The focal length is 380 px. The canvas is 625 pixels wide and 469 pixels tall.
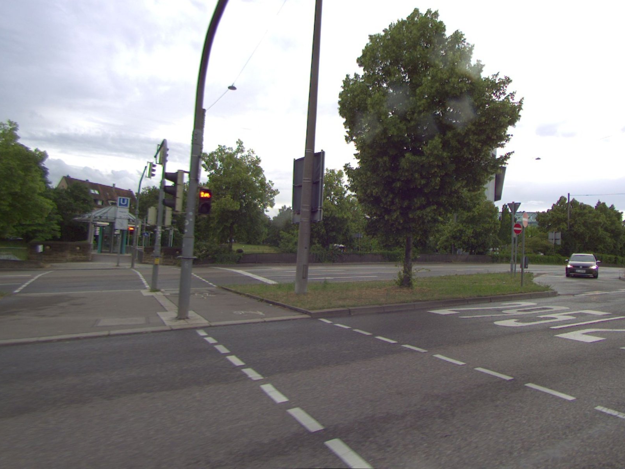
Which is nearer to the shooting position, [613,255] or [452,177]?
[452,177]

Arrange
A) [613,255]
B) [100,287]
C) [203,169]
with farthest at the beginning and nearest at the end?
[613,255] → [203,169] → [100,287]

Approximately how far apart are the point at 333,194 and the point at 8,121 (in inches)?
945

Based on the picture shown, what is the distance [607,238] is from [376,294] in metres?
82.6

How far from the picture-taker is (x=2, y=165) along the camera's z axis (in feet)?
78.2

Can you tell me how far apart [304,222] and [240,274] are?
852cm

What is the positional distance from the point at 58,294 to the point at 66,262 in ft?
57.9

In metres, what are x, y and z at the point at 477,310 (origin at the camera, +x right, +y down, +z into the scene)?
(4.08, 1.81, 9.23)

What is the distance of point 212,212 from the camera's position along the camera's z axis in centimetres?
2939

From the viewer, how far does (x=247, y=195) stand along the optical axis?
30596 mm

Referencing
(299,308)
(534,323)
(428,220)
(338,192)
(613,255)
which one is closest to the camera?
(534,323)

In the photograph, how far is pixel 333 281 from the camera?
1660 cm

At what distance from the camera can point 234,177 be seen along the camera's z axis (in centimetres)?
2847

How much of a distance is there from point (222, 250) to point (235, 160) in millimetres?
6969

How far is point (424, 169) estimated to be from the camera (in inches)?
460

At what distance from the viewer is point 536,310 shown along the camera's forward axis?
924 cm

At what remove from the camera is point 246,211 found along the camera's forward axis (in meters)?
31.2

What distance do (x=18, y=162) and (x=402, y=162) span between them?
2419 cm

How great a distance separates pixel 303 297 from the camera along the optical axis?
11229 mm

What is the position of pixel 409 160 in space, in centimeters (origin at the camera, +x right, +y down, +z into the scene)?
(296, -217, 1163)

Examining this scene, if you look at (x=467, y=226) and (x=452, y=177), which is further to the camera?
(x=467, y=226)

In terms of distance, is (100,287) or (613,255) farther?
(613,255)

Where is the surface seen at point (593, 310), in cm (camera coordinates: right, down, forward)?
(700, 183, 913)
